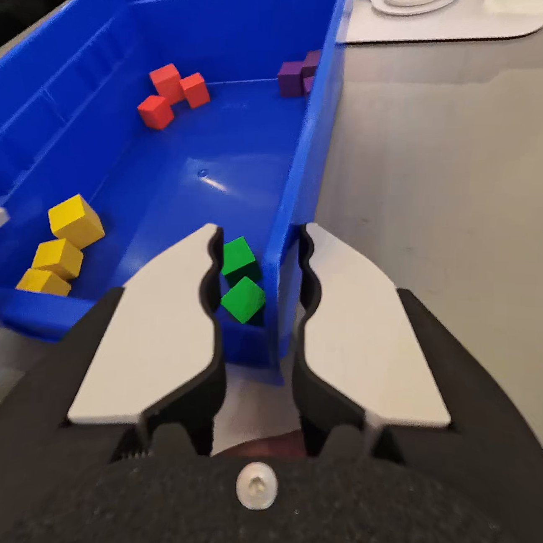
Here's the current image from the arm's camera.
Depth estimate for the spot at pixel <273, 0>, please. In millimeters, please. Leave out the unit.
255
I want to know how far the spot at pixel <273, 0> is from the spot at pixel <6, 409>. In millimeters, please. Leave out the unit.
313
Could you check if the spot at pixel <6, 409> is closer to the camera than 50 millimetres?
No
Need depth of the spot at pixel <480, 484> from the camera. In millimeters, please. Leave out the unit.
56
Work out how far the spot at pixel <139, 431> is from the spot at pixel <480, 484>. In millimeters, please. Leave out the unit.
58
